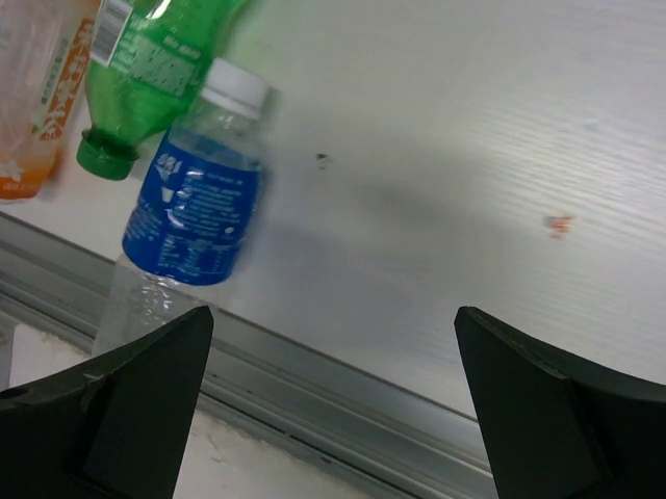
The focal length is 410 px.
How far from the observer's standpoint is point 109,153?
23.7cm

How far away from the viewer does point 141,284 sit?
29.5 centimetres

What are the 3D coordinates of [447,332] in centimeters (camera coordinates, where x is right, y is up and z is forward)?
(6.2, -4.5, 23.1)

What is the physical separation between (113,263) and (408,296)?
216 mm

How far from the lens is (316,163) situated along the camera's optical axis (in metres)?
0.238

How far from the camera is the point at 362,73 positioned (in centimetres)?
22.1

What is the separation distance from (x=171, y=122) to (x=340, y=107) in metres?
0.097

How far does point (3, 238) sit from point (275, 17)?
286 millimetres

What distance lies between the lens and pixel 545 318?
214 millimetres

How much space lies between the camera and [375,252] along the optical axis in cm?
23.6

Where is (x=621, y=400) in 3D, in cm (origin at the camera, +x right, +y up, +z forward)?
(4.4, -2.3, 6.3)

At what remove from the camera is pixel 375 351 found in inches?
9.73

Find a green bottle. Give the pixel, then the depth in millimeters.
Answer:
(157, 53), 201 millimeters

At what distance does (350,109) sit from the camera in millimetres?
227

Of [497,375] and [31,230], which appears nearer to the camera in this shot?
[497,375]

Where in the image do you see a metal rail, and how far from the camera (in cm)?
(343, 406), 26.1 cm

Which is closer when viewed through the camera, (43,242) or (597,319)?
(597,319)

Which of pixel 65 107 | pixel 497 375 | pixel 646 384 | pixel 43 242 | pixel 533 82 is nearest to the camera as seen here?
pixel 646 384

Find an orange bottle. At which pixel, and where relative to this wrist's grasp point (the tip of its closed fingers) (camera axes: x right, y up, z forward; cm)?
(36, 94), offset (-17.9, 11.9, 9.5)

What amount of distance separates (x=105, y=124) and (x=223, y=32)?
0.279 ft

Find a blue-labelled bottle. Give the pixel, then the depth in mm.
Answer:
(193,203), 200 mm
